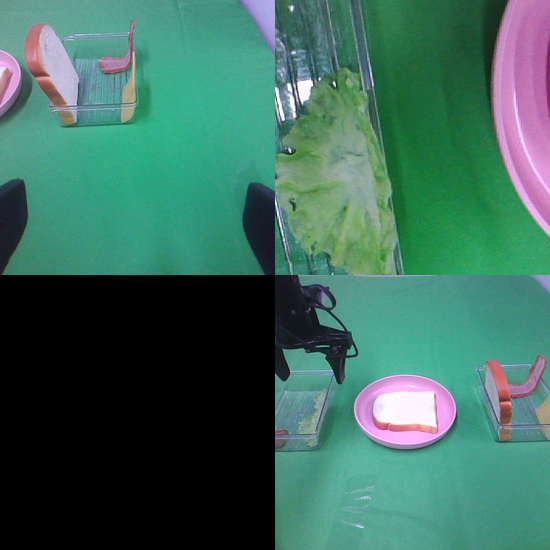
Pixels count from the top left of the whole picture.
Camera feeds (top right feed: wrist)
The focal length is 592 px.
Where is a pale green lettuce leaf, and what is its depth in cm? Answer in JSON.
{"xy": [339, 194], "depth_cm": 25.6}
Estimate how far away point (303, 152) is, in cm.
25.6
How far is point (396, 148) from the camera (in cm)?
26.3
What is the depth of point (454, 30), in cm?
25.2
